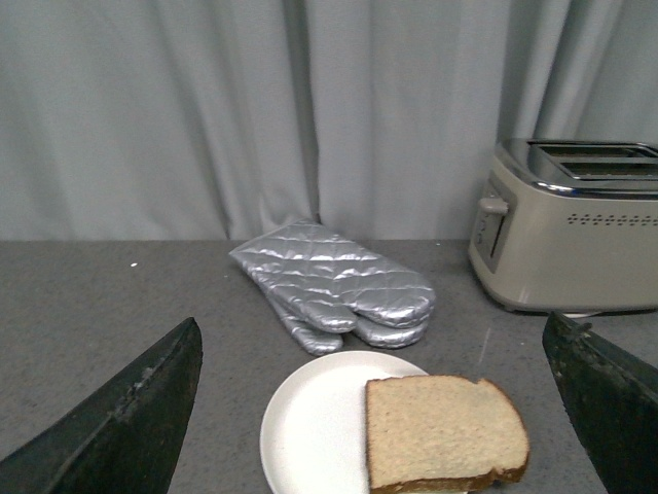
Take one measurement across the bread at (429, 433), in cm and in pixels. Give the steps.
Physical span ≈ 14.2 cm
Endpoints: (367, 436), (525, 430)
Apparent span = √((525 - 367)² + (436 - 430)²) = 158 px
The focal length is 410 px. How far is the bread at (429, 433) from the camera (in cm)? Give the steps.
Distance from the camera = focal length · physical span / apparent span = 410 · 14.2 / 158 = 36.8 cm
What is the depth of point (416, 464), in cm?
34.5
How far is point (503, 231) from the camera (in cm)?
49.7
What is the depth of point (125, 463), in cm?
6.8
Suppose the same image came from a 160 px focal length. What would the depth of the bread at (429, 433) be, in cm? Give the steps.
Distance from the camera = focal length · physical span / apparent span = 160 · 14.2 / 158 = 14.4 cm
